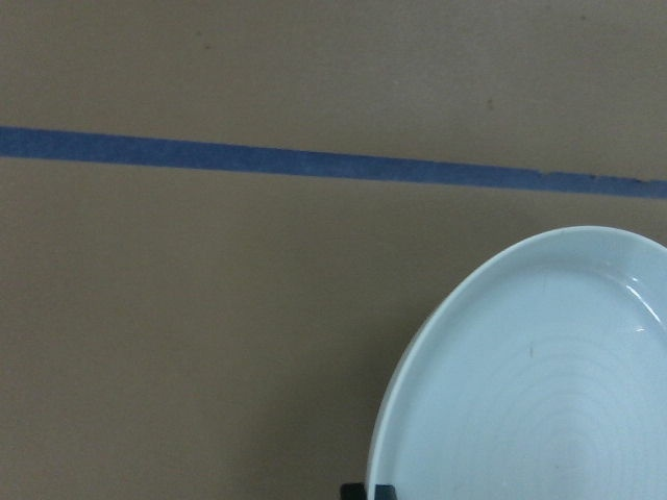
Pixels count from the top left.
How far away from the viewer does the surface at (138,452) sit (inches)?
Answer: 8.1 inches
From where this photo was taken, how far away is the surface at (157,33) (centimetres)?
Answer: 22.1 centimetres
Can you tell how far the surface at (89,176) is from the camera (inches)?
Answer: 8.1 inches
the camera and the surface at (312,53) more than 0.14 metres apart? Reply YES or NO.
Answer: YES
